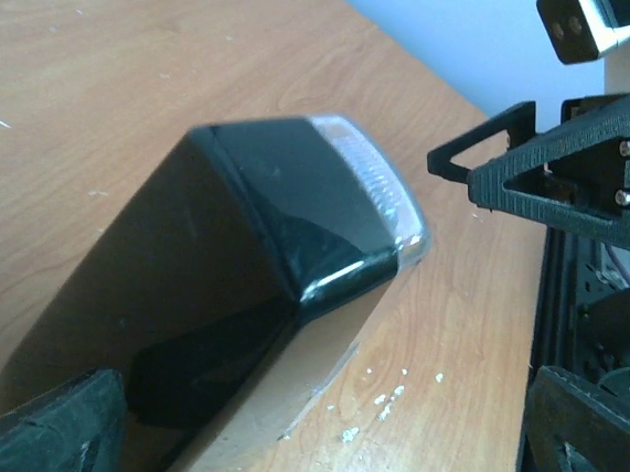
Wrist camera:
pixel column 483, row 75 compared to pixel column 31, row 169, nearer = pixel column 31, row 169
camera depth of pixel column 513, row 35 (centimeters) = 57.7
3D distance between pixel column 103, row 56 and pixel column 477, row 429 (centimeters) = 40.3
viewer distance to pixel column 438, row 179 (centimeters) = 46.6
